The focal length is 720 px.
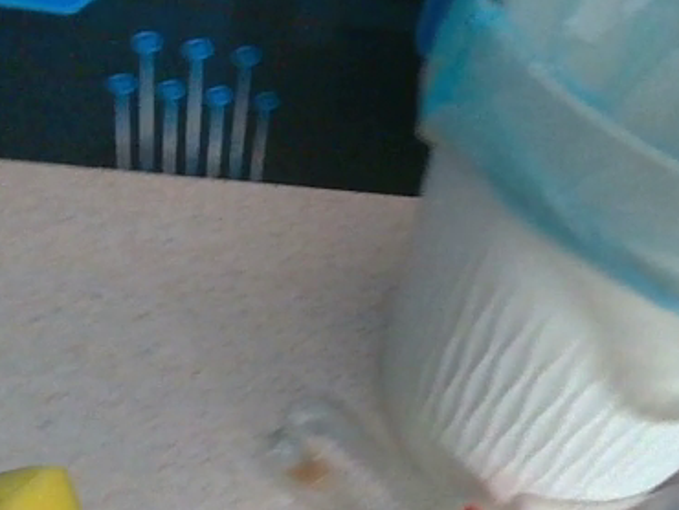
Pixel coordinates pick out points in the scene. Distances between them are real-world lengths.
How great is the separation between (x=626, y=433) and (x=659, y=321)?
9.5 cm

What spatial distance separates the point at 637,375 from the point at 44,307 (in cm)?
39.8

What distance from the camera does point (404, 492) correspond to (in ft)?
1.351

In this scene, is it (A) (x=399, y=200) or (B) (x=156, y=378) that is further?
(A) (x=399, y=200)

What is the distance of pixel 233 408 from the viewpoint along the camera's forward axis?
48.9cm

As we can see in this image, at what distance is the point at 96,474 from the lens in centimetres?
44.3

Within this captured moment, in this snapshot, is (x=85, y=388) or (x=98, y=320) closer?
(x=85, y=388)

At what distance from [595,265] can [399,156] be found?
38.1 centimetres

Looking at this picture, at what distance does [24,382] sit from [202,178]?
235 millimetres

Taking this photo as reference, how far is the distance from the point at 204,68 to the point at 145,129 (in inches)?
3.01

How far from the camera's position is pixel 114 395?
18.98 inches

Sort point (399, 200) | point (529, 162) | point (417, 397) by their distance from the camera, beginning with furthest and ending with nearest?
point (399, 200) → point (417, 397) → point (529, 162)

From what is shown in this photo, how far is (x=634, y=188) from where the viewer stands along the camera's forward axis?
253mm

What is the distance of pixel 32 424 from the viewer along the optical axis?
459 millimetres

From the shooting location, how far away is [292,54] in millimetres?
565

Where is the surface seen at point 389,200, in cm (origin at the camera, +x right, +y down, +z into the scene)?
(4.8, -5.0, 66.7)

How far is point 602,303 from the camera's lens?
291 mm

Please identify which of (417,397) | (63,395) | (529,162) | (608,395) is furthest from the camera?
(63,395)

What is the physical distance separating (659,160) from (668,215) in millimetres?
21

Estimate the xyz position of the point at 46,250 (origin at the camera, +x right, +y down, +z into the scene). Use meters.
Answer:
(-0.216, -0.004, 0.557)

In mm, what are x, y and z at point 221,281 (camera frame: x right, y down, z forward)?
(-90, 20, 564)

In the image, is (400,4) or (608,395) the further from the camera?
(400,4)

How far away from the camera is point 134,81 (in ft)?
1.882
